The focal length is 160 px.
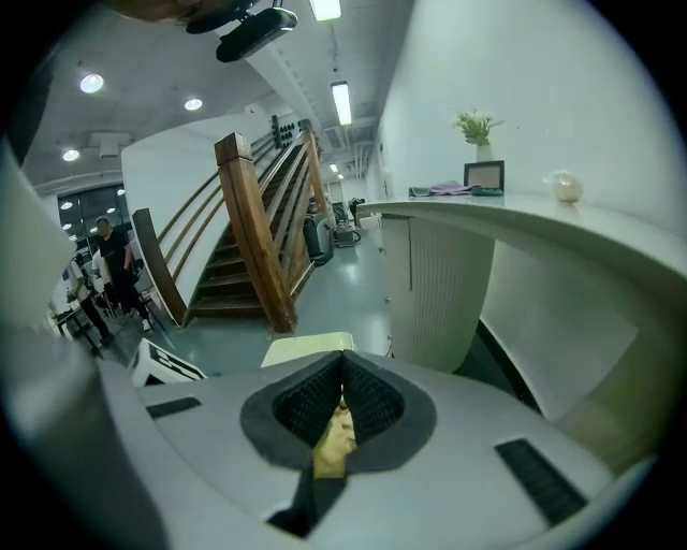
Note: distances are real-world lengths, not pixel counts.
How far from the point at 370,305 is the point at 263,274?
80.1 cm

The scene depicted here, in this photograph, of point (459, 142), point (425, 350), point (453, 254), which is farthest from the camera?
point (459, 142)

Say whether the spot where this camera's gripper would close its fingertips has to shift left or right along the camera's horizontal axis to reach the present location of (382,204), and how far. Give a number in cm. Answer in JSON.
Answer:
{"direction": "right", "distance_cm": 8.8}

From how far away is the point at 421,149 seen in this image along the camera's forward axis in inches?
45.92

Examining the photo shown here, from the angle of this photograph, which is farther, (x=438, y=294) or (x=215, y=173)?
(x=215, y=173)

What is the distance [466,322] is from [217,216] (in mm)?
2745

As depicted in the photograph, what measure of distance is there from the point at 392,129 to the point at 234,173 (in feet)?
7.057

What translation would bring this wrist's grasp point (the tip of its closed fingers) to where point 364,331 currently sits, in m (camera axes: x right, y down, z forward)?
(0.135, 0.327, 0.889)

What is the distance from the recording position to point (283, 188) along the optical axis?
1.306m

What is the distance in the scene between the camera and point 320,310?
1.273m

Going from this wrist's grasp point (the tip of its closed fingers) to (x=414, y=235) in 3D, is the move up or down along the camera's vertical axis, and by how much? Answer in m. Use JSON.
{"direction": "up", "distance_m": 0.150}

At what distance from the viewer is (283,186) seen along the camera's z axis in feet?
4.258

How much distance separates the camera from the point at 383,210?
346 millimetres

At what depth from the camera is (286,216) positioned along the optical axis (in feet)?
4.531

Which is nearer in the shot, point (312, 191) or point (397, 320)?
point (397, 320)

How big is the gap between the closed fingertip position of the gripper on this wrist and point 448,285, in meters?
0.434

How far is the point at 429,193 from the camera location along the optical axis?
38.1 centimetres

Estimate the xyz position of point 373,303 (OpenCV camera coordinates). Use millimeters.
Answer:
(226, 250, 1257)

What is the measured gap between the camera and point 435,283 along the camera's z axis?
0.430m

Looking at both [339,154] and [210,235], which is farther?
[339,154]

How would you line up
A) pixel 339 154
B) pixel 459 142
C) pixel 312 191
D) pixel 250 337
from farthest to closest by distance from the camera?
pixel 339 154 → pixel 312 191 → pixel 250 337 → pixel 459 142

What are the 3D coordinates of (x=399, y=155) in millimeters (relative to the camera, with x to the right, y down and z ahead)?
(713, -1499, 1769)

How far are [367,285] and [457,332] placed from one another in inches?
42.08

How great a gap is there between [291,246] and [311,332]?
0.881 m

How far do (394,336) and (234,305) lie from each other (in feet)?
4.447

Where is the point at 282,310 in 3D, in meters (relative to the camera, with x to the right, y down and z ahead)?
(-0.401, 0.256, 1.008)

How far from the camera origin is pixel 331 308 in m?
1.282
